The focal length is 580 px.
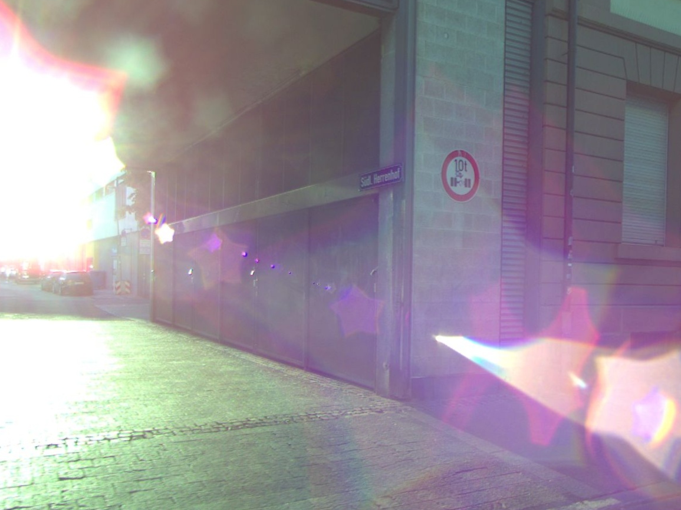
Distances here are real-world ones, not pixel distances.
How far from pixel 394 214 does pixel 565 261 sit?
8.50 ft

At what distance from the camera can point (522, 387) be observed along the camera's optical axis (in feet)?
24.1

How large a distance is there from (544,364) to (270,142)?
5395mm

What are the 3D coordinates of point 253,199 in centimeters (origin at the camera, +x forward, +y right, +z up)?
(986, -150, 91)

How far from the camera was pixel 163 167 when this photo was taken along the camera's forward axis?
1596 cm

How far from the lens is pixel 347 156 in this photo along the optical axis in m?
7.51

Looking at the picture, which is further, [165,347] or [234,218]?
[234,218]

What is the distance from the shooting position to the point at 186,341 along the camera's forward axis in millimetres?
11360

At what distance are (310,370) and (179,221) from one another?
7162 millimetres

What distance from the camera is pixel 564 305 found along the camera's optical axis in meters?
7.52

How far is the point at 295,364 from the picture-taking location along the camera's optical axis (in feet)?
28.3

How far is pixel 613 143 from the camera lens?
322 inches

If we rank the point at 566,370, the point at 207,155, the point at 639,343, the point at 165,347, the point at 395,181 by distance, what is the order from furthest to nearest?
the point at 207,155 > the point at 165,347 > the point at 639,343 > the point at 566,370 > the point at 395,181

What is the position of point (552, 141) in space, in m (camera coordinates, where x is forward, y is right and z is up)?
(7.57, 2.66, 1.38)

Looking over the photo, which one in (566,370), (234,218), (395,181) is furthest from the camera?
(234,218)

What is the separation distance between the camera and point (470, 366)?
6.93 meters

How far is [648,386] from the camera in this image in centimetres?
790

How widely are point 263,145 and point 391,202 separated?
161 inches

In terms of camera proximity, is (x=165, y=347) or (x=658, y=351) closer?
(x=658, y=351)

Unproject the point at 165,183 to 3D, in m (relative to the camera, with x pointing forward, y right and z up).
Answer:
(15.65, -4.79, 1.89)

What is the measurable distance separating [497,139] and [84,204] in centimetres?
4334

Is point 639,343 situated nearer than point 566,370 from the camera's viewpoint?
No

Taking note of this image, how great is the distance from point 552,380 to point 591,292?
1.34 m
